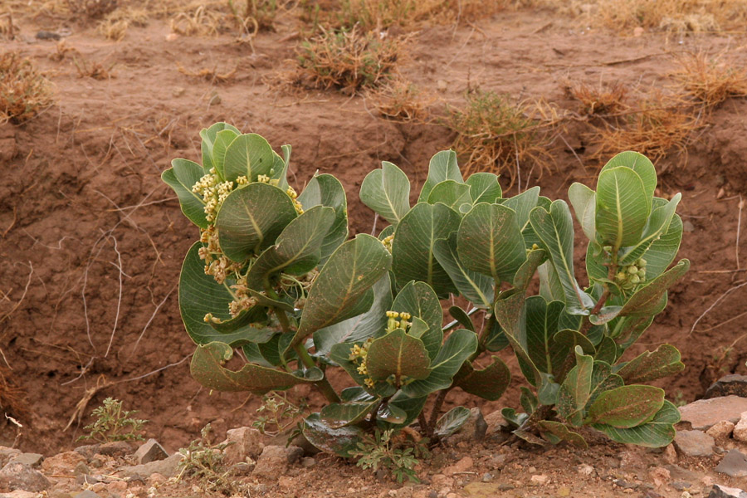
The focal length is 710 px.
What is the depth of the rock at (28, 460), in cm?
259.4
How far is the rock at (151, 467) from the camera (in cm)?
232.2
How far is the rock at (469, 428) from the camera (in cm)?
230.7
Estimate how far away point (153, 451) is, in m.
2.654
